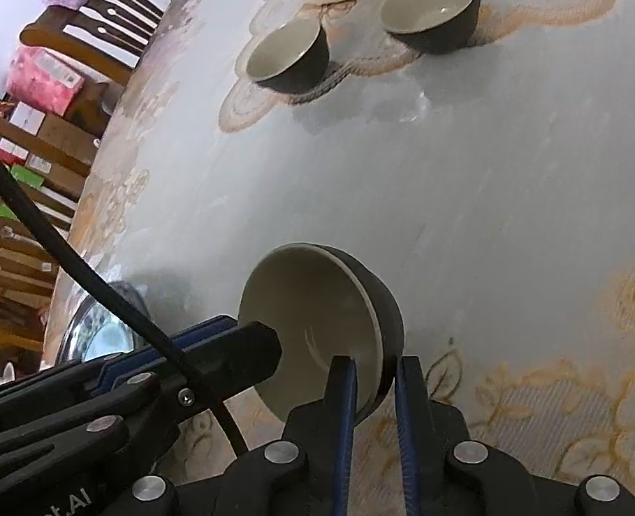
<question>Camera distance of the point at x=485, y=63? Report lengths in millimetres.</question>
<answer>201 millimetres</answer>
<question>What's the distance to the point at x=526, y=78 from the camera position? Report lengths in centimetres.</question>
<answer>18.4 centimetres</answer>
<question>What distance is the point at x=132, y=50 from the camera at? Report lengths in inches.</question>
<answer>35.5 inches</answer>
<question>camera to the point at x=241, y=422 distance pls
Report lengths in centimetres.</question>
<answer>20.6 centimetres</answer>
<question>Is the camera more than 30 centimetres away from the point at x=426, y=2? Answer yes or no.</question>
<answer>no</answer>
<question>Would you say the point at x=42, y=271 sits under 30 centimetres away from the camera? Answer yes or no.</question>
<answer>no</answer>
